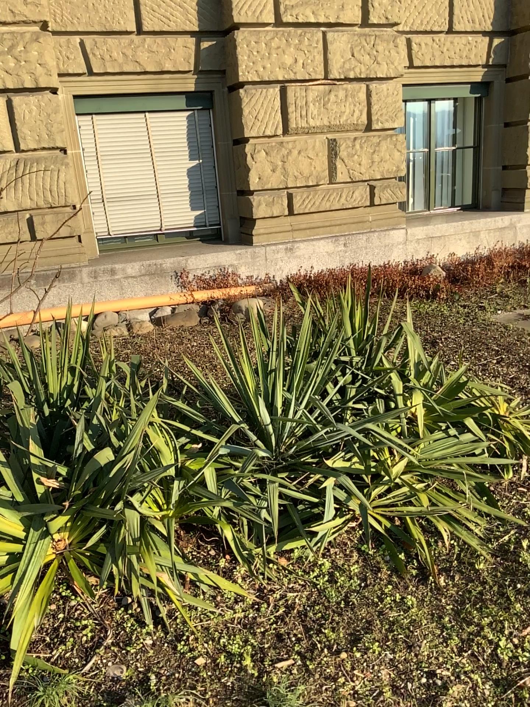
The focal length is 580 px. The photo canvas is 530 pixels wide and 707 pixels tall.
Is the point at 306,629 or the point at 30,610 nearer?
the point at 30,610

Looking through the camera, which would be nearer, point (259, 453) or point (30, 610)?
point (30, 610)

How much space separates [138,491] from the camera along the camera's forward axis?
7.00 feet

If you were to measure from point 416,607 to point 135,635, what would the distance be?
0.92m

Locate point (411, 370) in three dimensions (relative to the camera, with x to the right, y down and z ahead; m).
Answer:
(0.66, 0.11, 2.61)

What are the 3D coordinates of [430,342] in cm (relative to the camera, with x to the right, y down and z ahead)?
(122, -2, 427)

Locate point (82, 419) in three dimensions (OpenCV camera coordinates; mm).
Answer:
(-693, 284, 2240)

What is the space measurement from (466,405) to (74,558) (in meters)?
1.88

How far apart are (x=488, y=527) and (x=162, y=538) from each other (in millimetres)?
1245

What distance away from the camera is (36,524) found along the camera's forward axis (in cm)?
201

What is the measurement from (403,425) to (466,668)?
95cm

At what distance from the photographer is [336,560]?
2148 mm

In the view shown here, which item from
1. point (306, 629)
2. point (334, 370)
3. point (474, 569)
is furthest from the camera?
point (334, 370)

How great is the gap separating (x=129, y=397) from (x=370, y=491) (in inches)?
40.4

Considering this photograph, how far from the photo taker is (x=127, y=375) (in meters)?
2.12

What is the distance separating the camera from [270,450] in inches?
94.3

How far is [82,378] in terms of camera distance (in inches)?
90.4

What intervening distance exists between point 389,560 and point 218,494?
0.68 meters

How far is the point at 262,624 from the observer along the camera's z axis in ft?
6.18

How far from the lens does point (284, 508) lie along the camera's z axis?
2.40 meters

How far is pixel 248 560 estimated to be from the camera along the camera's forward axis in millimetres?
2152

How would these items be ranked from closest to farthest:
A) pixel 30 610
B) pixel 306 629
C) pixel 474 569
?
pixel 30 610, pixel 306 629, pixel 474 569

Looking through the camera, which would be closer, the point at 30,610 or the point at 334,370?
the point at 30,610
